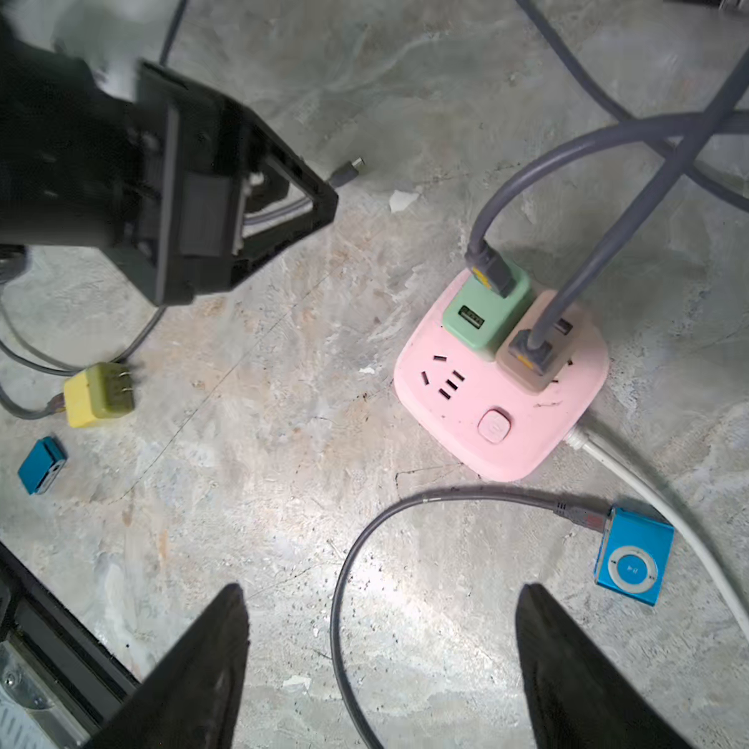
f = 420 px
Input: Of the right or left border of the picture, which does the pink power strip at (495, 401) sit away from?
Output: Left.
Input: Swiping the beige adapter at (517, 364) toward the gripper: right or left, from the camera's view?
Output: Left.
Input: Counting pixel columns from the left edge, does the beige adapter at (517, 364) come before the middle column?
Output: No.
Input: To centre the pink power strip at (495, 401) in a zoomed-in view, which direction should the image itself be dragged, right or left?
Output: Left.
